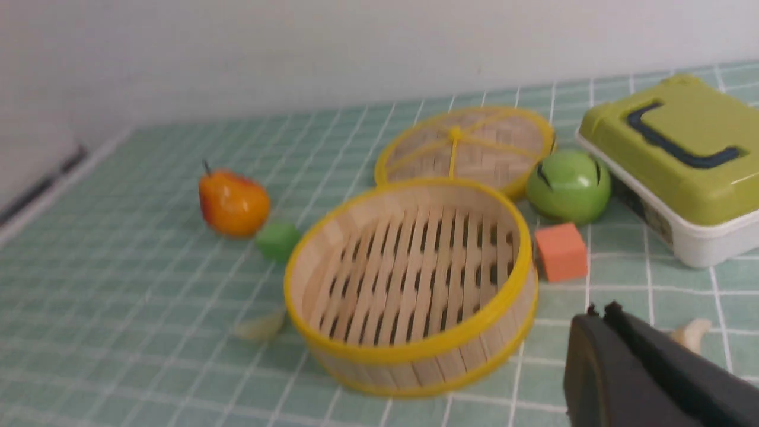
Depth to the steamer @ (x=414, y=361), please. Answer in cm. 40.0 centimeters
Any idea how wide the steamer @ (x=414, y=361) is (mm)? 210 millimeters
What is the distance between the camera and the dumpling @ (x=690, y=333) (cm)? 38.8 centimeters
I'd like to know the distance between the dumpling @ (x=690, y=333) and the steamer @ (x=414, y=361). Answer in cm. 19.9 centimeters
